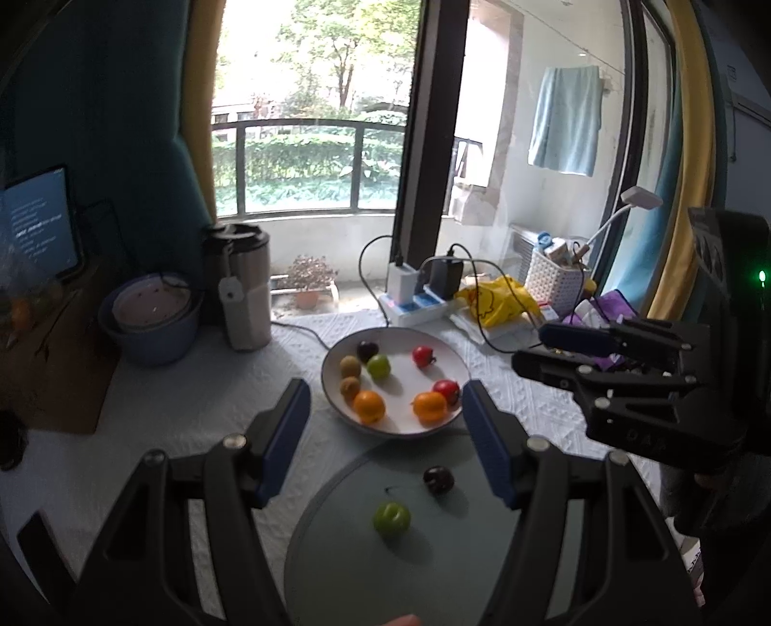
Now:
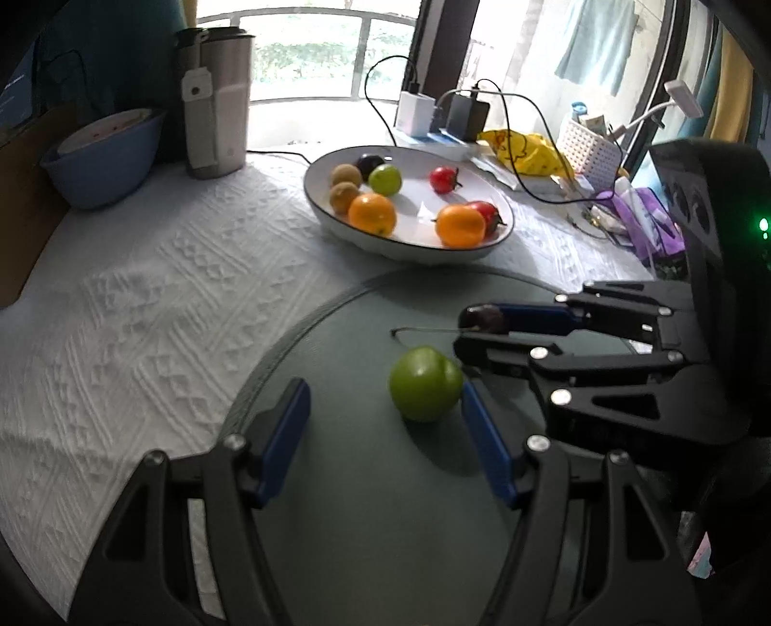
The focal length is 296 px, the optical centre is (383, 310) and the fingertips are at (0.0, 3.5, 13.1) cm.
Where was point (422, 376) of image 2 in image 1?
[395, 520]
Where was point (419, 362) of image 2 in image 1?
[396, 512]
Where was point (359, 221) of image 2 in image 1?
[360, 414]
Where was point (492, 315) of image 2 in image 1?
[443, 474]
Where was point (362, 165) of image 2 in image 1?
[361, 351]
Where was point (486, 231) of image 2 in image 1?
[450, 404]
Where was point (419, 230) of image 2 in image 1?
[403, 409]
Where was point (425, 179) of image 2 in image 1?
[409, 353]
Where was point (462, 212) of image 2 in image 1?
[430, 398]
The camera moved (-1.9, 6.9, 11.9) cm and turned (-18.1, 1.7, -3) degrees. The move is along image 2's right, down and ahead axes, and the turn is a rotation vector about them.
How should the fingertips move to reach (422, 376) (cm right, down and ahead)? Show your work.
In image 1: (395, 520)
Lens distortion: large, but it has little effect on this depth
Without the rotation = (395, 520) rotated by (18.1, -1.7, 3) degrees = (378, 402)
Parallax in x = 378 − 422 = -44 px
Pixels from centre = 378 − 383 = -5 px
Depth = (focal length × move right − pixels from centre × move ahead) ÷ parallax = (296 × (-1.9) − (-5) × 11.9) ÷ (-44) = (-562.4 − (-59.5)) ÷ (-44) = -502.9 ÷ (-44) = 11.4 cm
Right of the camera = (x − centre x) × depth ÷ focal length = (422 − 383) × 11.4 ÷ 296 = 1.5 cm
Down from the camera = (y − centre y) × depth ÷ focal length = (376 − 310) × 11.4 ÷ 296 = 2.5 cm
Offset = (right, down, depth) − fingertips = (1.5, 2.5, 11.4) − (0.0, 3.5, 13.1) = (1.5, -1.0, -1.7) cm
Between the fingers? maybe
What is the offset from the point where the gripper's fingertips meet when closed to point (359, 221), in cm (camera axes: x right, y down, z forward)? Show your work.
In image 1: (360, 414)
Lens distortion: too large to triangulate
Estimated depth ≈ 19.0 cm
Right of the camera ≈ -1.6 cm
Down from the camera ≈ -5.9 cm
Offset = (right, down, depth) − fingertips = (-1.6, -5.9, 19.0) − (0.0, 3.5, 13.1) = (-1.6, -9.4, 5.9) cm
Between the fingers? no
